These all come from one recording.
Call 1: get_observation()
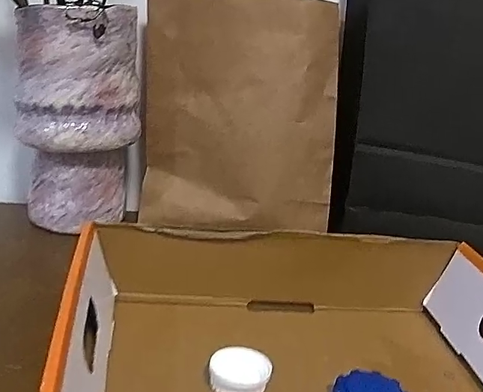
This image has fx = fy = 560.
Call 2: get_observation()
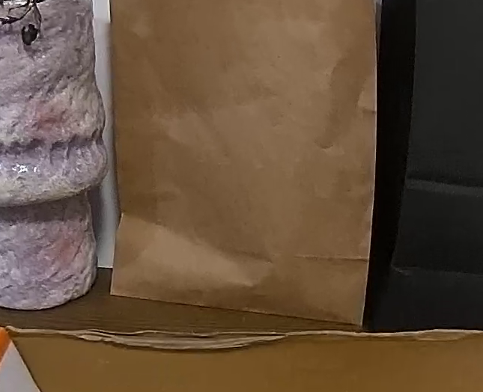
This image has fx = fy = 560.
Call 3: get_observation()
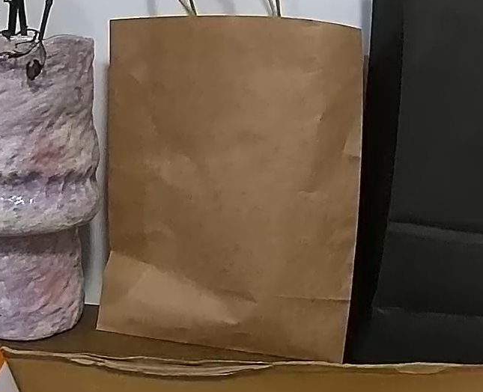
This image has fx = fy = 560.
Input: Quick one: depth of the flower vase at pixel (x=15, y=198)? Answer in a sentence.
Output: The distance between the lens and the flower vase at pixel (x=15, y=198) is 14.8 inches.
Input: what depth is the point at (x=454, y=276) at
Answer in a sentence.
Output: The camera sees the point at (x=454, y=276) at a depth of 15.9 inches.
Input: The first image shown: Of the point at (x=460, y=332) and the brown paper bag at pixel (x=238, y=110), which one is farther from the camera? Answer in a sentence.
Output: In terms of distance to the camera, between the brown paper bag at pixel (x=238, y=110) and the point at (x=460, y=332) the larger belongs to the brown paper bag at pixel (x=238, y=110).
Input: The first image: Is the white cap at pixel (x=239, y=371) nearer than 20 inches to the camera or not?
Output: Yes.
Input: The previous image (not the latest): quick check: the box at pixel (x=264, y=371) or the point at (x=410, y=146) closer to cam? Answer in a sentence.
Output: In the depth comparison of the box at pixel (x=264, y=371) and the point at (x=410, y=146), the closer one is the box at pixel (x=264, y=371).
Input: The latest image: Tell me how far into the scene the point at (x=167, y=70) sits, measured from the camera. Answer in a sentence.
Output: The point at (x=167, y=70) lies at roughly 17.4 inches from the camera.
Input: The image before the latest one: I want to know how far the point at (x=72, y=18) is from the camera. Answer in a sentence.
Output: In camera coordinates, the point at (x=72, y=18) has a depth of 14.7 inches.
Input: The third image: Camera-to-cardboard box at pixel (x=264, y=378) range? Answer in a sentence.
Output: The camera is separated from the cardboard box at pixel (x=264, y=378) by 11.5 inches.
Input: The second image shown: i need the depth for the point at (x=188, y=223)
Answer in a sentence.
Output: Relative to the camera, the point at (x=188, y=223) sits at a depth of 17.5 inches.
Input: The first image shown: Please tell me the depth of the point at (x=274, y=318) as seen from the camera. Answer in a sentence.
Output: The scene depth at the point at (x=274, y=318) is 17.9 inches.
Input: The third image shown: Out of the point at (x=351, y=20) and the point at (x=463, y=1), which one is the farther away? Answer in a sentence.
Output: Of the point at (x=351, y=20) and the point at (x=463, y=1), the one sitting further away is the point at (x=351, y=20).
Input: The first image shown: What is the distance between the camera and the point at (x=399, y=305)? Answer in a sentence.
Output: Relative to the camera, the point at (x=399, y=305) sits at a depth of 19.5 inches.
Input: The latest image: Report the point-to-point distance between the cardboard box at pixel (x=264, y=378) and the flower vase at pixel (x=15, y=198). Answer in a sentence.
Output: The direct distance between the cardboard box at pixel (x=264, y=378) and the flower vase at pixel (x=15, y=198) works out to 8.6 inches.
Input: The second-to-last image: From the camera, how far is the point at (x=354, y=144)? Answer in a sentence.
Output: The point at (x=354, y=144) has a depth from the camera of 16.5 inches.
